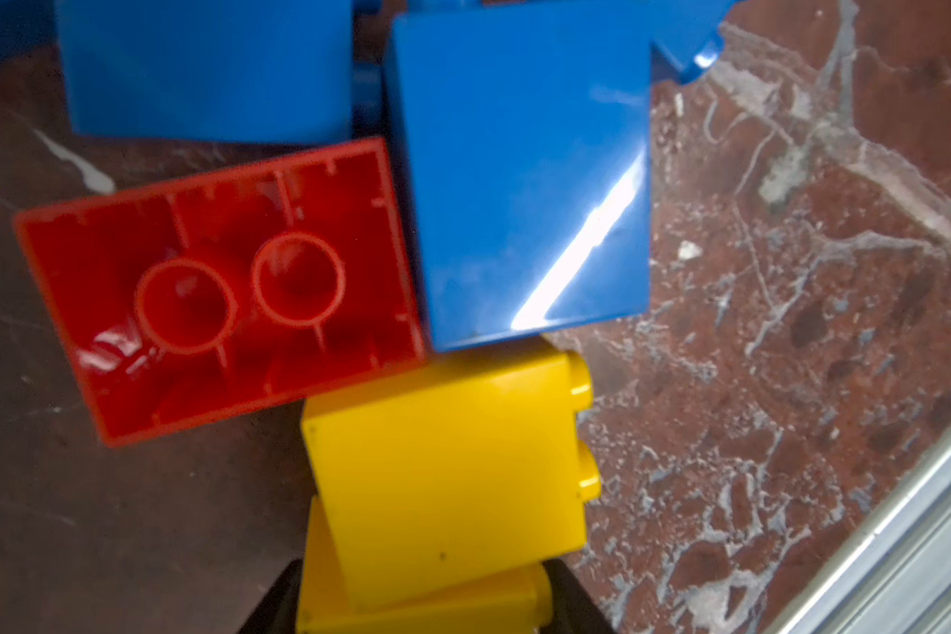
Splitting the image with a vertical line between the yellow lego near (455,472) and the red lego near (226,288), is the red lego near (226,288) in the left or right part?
Left.
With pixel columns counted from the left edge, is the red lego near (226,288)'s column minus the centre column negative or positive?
Negative.
